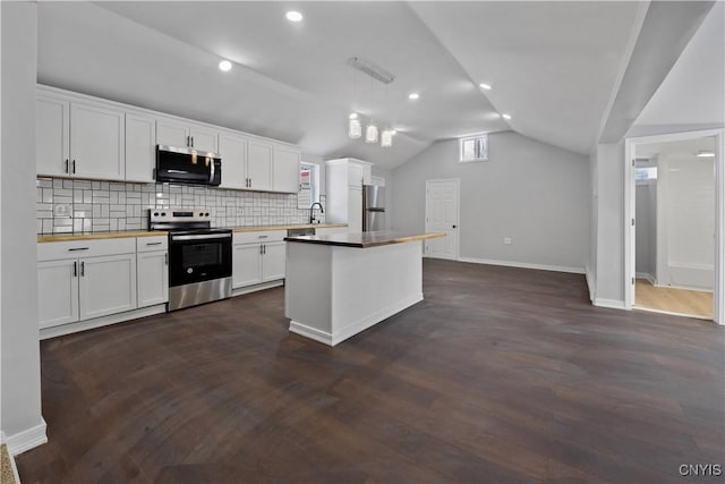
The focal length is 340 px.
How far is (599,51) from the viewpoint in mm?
2344

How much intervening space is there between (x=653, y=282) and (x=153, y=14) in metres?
7.41

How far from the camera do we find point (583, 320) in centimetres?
362

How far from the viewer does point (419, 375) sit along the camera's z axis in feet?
7.78

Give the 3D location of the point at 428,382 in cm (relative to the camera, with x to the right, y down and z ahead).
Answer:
(45, 95, 227)

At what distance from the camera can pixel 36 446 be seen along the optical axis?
1.61 metres

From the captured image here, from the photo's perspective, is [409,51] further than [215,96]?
No

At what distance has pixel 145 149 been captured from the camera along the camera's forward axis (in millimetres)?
3795

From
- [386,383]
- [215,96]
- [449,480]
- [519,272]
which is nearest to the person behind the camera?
[449,480]

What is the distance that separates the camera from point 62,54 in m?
3.07

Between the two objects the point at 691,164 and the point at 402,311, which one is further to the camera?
the point at 691,164

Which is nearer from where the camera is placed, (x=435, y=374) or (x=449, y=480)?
(x=449, y=480)

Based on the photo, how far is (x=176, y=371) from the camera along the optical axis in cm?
241

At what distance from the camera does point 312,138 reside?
6.04 meters

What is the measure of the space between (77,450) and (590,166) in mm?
7312

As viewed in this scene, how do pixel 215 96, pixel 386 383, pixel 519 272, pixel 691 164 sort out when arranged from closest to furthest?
1. pixel 386 383
2. pixel 215 96
3. pixel 691 164
4. pixel 519 272

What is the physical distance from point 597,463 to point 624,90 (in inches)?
94.7

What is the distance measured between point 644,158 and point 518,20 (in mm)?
4800

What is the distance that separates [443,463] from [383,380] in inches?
31.6

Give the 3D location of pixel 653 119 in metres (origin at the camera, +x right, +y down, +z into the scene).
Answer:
(3.12, -1.31, 3.59)

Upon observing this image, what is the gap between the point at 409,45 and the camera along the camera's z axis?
338 cm

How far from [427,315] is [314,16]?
3089 millimetres

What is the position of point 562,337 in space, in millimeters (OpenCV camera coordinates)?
(1863, 887, 3123)
